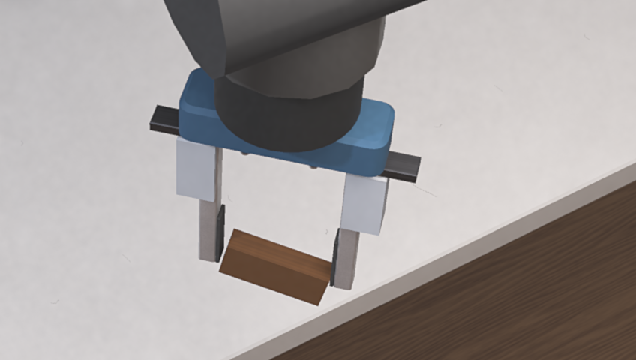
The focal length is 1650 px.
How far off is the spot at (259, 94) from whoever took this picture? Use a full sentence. The spot at (259, 94) lies at roughly 73.9 centimetres from the camera.
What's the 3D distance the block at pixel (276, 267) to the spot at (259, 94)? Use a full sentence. The Euclidean distance from the block at pixel (276, 267) to the spot at (259, 94) measures 15.5 centimetres.
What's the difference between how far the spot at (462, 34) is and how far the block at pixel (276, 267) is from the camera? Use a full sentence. Compared with the block at pixel (276, 267), the spot at (462, 34) is farther from the lens by 38.9 centimetres.
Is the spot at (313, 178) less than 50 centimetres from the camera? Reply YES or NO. NO
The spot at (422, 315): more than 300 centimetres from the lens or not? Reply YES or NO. NO
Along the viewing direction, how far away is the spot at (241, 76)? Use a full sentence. From the lens, the spot at (241, 76) is about 72.8 centimetres away.
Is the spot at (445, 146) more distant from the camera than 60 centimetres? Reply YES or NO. YES
